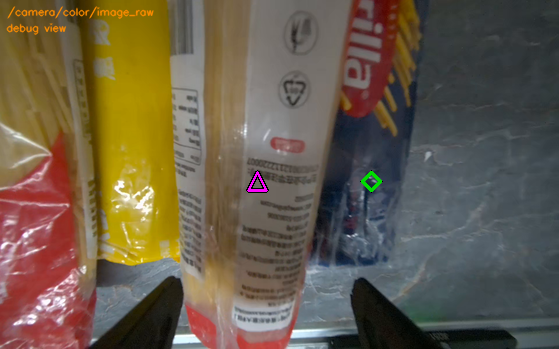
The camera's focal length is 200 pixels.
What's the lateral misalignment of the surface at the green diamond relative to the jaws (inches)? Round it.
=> My estimate is 2 inches right.
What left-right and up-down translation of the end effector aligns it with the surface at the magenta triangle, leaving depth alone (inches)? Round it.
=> You'd go 0 inches left and 2 inches up.
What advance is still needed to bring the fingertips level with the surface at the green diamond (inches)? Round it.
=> About 1 inch along the axis.
